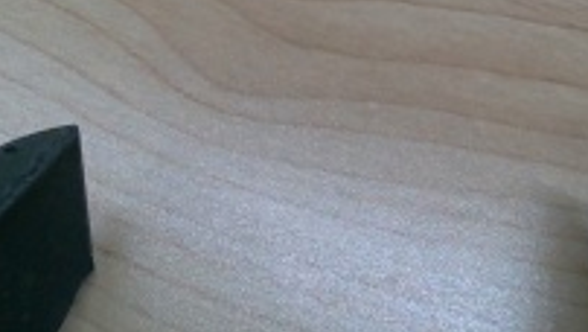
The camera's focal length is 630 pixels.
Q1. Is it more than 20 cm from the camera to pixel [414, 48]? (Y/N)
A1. N.

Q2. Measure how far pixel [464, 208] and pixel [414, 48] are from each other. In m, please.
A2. About 0.033 m.

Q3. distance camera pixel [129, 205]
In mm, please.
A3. About 110 mm.

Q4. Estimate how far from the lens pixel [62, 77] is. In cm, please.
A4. About 12.0 cm.

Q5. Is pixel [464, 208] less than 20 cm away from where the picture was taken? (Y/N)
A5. Y.

